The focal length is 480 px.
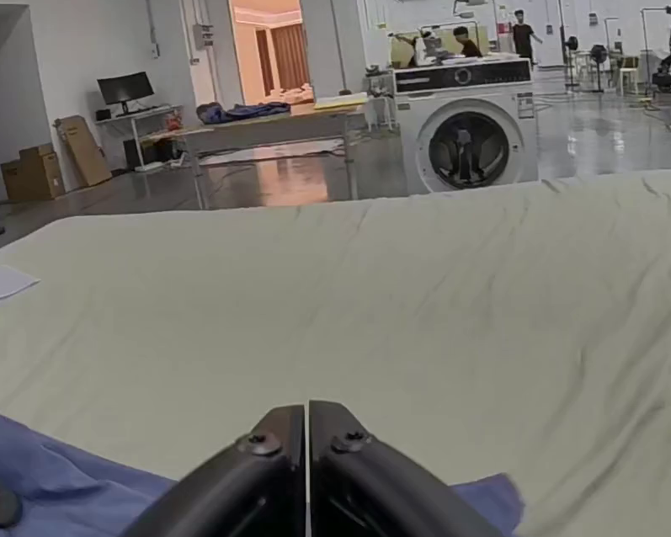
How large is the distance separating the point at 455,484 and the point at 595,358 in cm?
21.8

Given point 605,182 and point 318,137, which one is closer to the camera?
point 605,182

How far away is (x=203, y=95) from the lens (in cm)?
651.6

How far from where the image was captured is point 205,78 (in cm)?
655.6

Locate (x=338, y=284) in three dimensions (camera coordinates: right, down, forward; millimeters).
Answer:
(4, 24, 722)

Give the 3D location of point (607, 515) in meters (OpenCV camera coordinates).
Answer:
(0.201, 0.190, 0.294)

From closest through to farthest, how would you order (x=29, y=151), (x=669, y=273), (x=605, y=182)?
(x=669, y=273), (x=605, y=182), (x=29, y=151)

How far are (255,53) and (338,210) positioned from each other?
22.823ft

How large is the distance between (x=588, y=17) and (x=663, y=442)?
886.1cm

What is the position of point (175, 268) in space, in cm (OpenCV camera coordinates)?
(-29.6, 0.4, 85.8)

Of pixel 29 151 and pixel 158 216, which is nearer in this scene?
pixel 158 216

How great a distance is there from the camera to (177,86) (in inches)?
247.34

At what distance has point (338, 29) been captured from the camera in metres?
6.260

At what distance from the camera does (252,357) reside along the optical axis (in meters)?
0.569

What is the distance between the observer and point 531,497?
1.079ft

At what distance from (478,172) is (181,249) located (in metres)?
1.844

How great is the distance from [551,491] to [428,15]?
27.304ft

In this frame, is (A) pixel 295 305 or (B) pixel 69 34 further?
(B) pixel 69 34

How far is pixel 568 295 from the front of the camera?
22.96 inches

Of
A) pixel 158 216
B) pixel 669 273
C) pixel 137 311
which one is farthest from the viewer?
pixel 158 216

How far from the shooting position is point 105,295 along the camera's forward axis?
77.5 cm

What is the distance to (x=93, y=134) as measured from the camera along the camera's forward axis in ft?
17.781

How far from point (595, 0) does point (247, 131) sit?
311.76 inches
